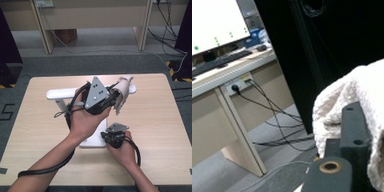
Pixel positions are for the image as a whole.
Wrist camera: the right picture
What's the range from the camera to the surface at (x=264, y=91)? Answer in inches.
about 71.2 inches

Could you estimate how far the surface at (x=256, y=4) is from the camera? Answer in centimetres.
about 142.3 centimetres

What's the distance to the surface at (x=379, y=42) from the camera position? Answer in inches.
about 47.5 inches

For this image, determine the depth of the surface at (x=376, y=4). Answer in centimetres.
about 114.3 centimetres

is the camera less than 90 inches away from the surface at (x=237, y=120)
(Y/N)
Y

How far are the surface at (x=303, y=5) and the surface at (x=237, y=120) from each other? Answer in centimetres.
about 79.6 centimetres

